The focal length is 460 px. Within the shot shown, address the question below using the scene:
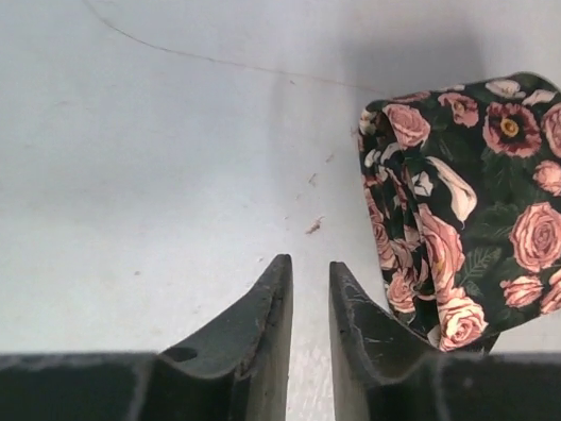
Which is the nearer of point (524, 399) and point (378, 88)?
point (524, 399)

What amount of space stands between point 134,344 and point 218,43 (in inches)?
4.84

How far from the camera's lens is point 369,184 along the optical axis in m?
0.194

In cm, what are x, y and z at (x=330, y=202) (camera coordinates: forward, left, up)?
(19.8, -2.2, 0.3)

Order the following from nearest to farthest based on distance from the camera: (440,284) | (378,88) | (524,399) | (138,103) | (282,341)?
1. (524,399)
2. (282,341)
3. (440,284)
4. (138,103)
5. (378,88)

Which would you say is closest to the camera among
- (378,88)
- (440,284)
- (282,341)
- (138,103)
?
(282,341)

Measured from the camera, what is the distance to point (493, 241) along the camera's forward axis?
0.150m

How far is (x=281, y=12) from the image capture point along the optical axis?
18.0 cm

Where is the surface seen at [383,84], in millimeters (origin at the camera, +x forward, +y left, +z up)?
(195, -44, 54)

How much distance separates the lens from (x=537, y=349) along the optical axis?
0.242 metres

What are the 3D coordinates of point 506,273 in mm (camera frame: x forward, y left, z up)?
(152, -78, -22)

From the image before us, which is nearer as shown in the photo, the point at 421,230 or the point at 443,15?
the point at 421,230

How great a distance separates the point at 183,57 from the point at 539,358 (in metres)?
0.167

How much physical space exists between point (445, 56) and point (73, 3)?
15.0 centimetres

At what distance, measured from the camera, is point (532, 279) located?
15.4 cm

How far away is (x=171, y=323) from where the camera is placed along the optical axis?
0.189 metres

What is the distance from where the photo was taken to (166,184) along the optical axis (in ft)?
0.590

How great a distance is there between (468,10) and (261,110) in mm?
106

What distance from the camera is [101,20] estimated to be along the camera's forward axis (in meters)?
0.166

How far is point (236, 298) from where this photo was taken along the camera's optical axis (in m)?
0.194

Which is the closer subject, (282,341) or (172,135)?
(282,341)

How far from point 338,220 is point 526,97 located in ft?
0.291

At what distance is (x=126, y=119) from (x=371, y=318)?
0.123 m
